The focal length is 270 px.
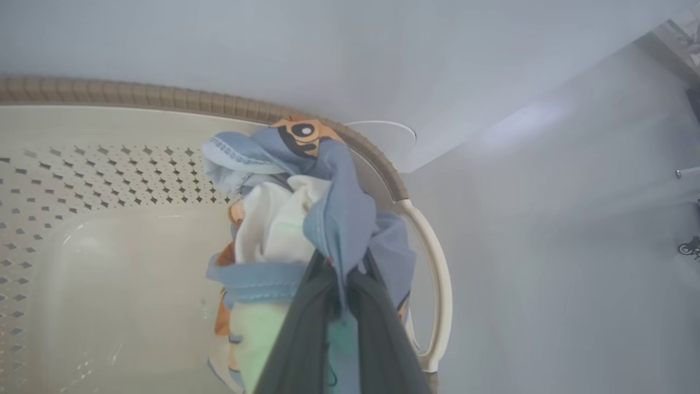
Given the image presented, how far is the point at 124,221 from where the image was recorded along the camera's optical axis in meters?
0.267

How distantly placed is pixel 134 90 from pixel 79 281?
8.86 inches

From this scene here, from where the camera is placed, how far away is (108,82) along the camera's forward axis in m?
0.136

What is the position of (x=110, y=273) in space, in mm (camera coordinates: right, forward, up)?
(-238, 260, -64)

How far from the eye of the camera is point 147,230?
27.6 cm

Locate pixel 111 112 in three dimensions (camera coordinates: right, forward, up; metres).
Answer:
(-0.141, 0.153, 0.057)

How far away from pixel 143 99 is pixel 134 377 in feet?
0.874

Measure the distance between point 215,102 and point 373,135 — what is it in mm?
119

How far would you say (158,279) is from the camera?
275 mm

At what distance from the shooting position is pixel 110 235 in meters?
0.260

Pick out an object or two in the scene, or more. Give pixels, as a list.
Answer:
- cream perforated basket (109, 164)
- clothes (306, 219)

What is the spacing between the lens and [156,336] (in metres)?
0.263

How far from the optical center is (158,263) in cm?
27.7

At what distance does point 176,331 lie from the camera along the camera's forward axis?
0.266 metres
